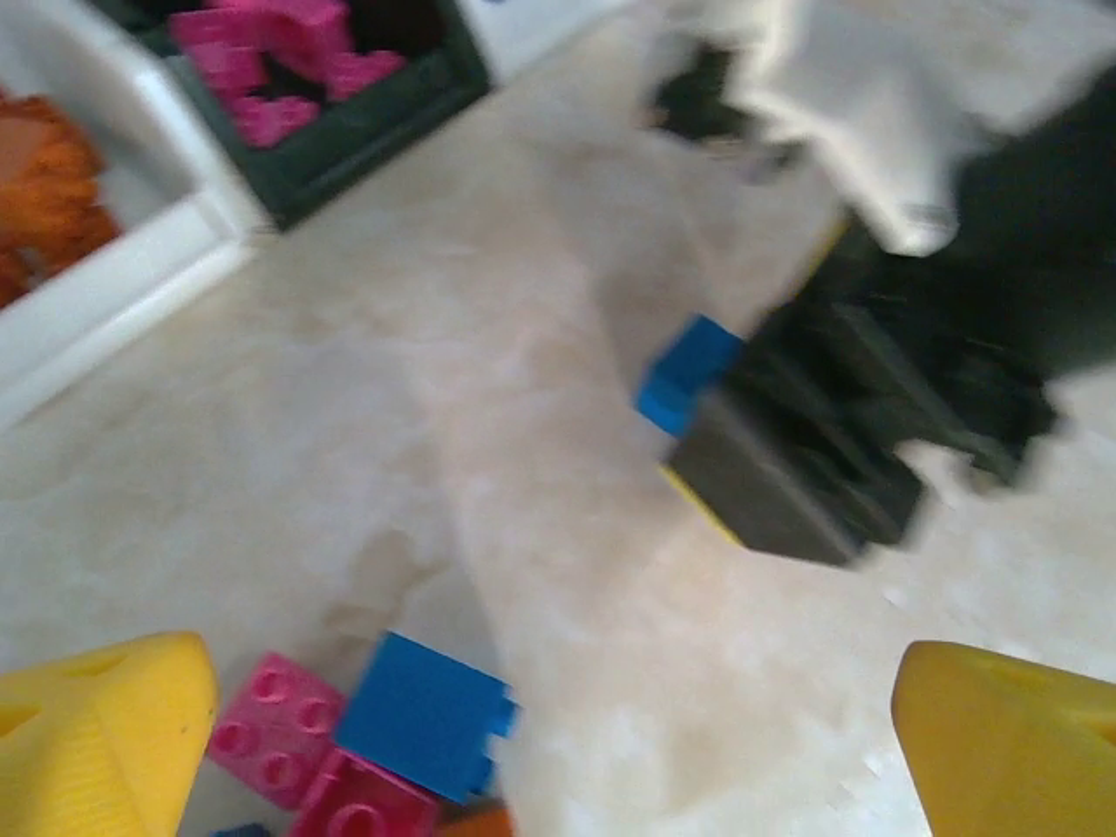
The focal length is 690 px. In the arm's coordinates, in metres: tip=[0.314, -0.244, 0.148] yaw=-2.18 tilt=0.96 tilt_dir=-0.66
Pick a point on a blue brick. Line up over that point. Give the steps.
Blue brick: pixel (424, 714)
Where the gripper would land: (517, 745)
Offset right in the image ≈ -0.026 m
Offset up in the image ≈ 0.005 m
Image right, in the arm's axes = (cos(yaw), sin(yaw)) = (cos(-2.18), sin(-2.18)) = (-0.572, -0.820)
Image up, in the arm's axes = (-sin(yaw), cos(yaw)) = (0.820, -0.572)
Move = offset right * image right + offset up * image up = -0.026 * (-0.572, -0.820) + 0.005 * (0.820, -0.572) = (0.019, 0.018) m
Goal = tip + move = (0.314, -0.244) + (0.019, 0.018) = (0.333, -0.226) m
Distance to move = sqrt(0.019^2 + 0.018^2) = 0.026 m
Already lined up (within 0.02 m)? 0.026 >= 0.02, so no
